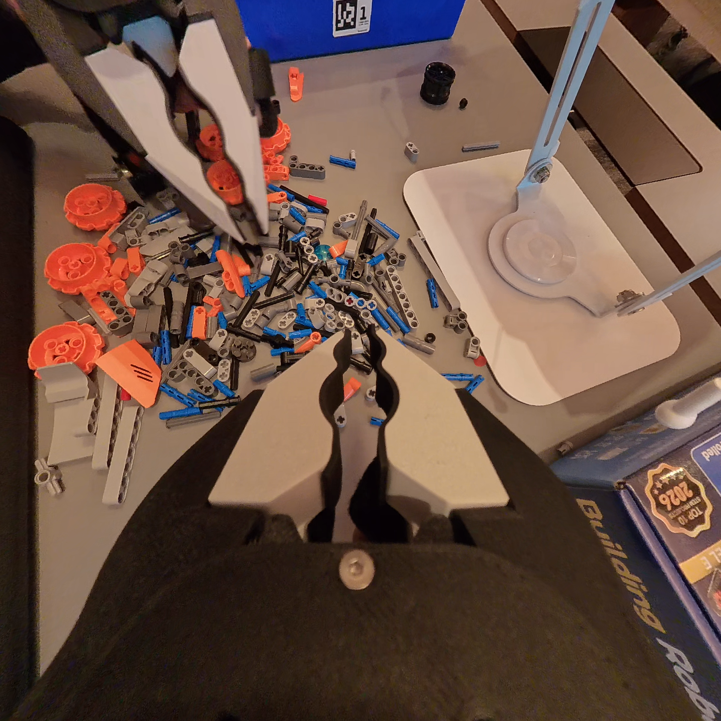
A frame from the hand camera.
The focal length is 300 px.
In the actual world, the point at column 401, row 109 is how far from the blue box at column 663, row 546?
Straight line: 0.389 meters.
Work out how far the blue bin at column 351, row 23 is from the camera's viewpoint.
Somewhere near 0.303 meters.
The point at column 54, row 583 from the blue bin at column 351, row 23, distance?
Somewhere around 0.500 meters.
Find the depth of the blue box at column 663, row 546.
Its depth is about 0.137 meters.
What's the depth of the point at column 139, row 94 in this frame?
Around 0.155 meters.
